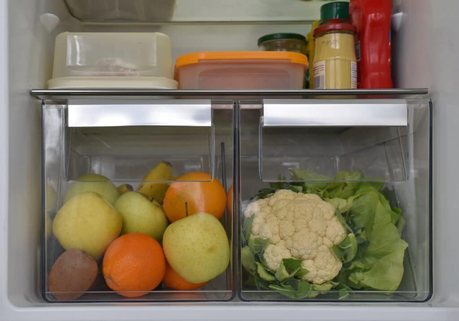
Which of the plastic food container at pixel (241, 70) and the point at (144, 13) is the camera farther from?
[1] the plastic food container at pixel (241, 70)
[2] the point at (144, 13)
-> [2] the point at (144, 13)
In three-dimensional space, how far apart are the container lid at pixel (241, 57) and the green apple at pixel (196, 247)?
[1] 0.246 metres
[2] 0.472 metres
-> [1] 0.246 metres
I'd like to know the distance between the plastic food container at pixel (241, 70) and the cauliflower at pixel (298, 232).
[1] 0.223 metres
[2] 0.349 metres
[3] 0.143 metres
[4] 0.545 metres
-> [1] 0.223 metres
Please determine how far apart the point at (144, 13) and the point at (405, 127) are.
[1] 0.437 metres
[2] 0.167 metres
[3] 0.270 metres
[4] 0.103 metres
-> [1] 0.437 metres
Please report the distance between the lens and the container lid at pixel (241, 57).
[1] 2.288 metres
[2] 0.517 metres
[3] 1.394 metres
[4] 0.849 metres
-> [4] 0.849 metres
